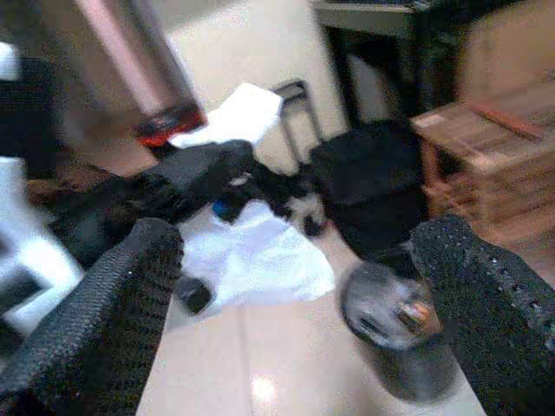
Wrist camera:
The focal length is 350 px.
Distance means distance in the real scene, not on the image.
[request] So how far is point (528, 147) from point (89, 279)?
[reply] 26.8 inches
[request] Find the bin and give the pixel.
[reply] (401, 335)
